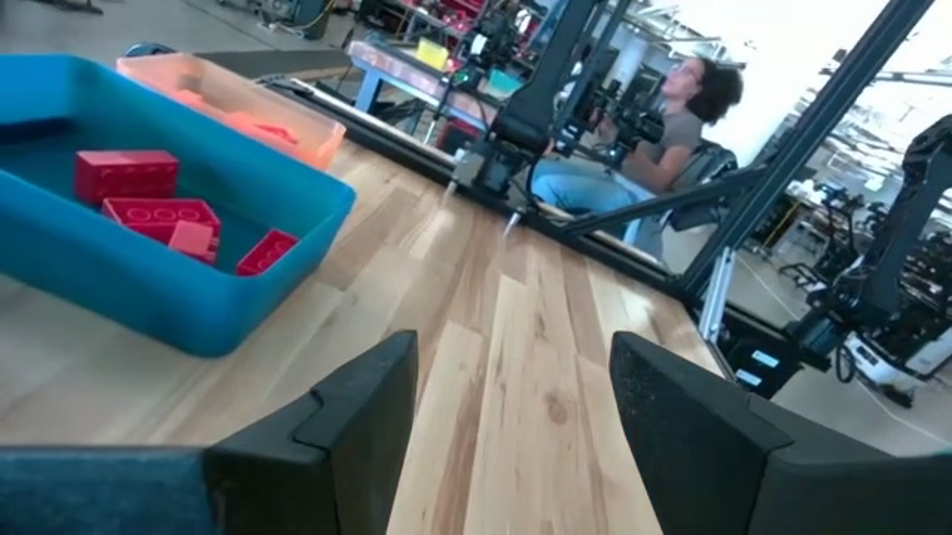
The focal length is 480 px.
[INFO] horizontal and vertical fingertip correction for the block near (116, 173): left by 275 mm and up by 5 mm
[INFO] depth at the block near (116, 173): 347 mm
